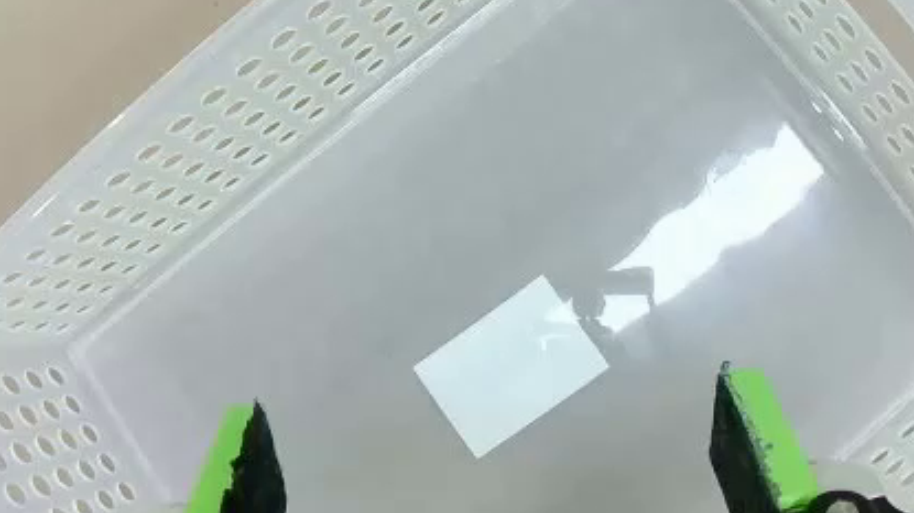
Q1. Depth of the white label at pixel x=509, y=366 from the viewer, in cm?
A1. Around 24.6cm.

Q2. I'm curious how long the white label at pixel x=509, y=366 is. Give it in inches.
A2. Approximately 2.0in.

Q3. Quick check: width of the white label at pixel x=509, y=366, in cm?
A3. Close to 3.7cm.

